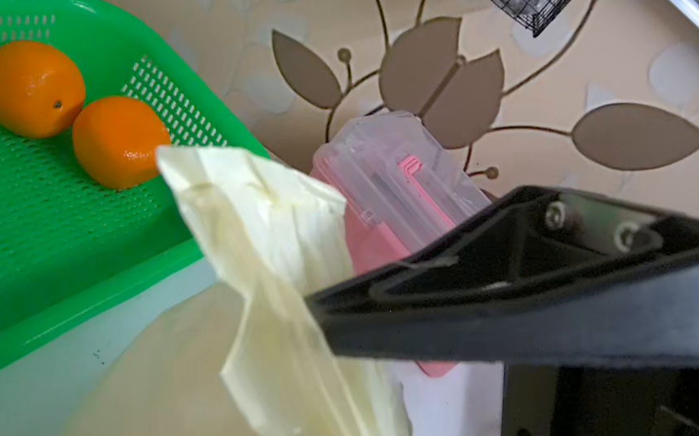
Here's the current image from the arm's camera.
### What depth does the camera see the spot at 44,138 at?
Approx. 50.5 cm

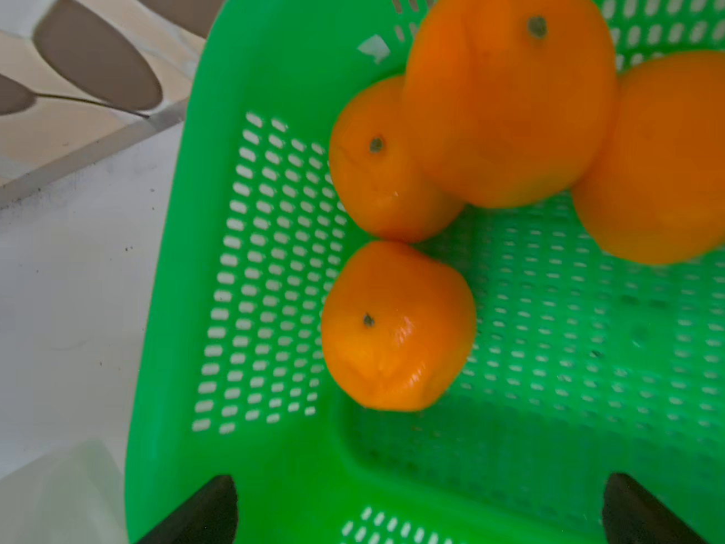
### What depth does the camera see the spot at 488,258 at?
Approx. 19.5 cm

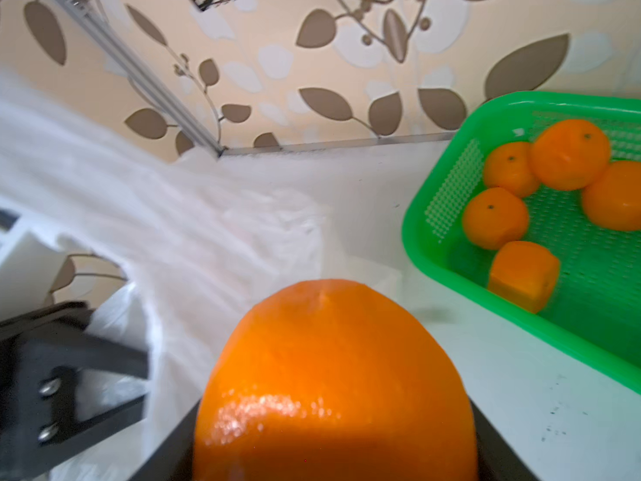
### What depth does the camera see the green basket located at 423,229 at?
Approx. 37.7 cm

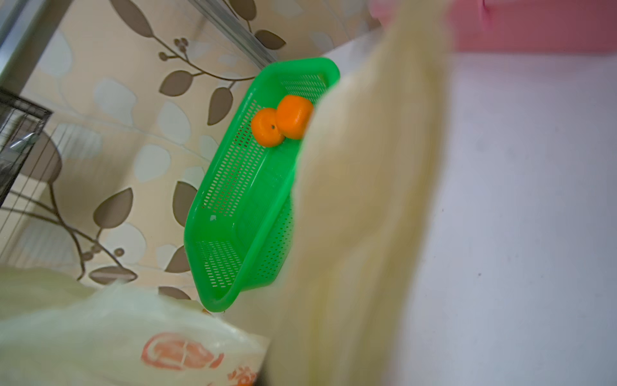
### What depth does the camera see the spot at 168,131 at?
Approx. 49.3 cm

